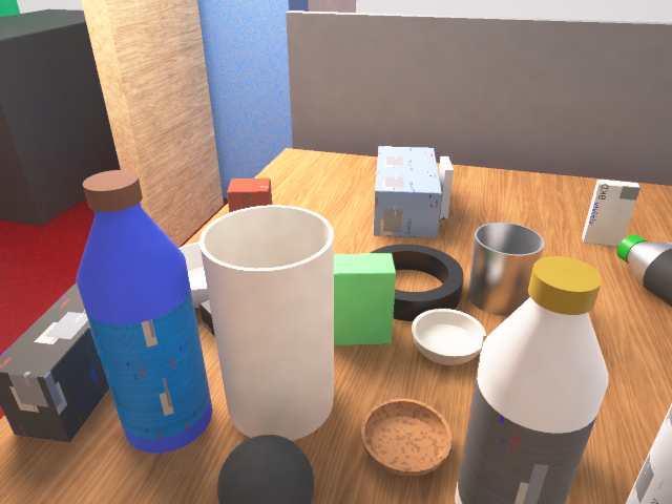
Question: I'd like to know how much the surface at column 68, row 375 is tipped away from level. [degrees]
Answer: 90 deg.

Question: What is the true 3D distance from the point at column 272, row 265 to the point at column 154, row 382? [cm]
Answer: 12 cm.

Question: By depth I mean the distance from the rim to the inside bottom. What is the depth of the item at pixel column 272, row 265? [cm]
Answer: 15 cm.

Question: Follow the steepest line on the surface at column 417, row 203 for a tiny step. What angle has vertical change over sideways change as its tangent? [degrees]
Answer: 90 deg.

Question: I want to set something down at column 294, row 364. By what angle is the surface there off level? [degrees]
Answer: 90 deg.

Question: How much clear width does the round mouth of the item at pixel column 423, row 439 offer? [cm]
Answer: 6 cm.

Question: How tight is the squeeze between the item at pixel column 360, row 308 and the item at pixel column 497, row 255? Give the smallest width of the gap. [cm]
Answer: 9 cm.

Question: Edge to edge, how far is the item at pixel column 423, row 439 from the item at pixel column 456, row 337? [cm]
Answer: 5 cm.

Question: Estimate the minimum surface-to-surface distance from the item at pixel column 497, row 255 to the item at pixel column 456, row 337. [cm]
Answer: 3 cm.

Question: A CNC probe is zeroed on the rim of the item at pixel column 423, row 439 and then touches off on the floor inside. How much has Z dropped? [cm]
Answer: 1 cm.

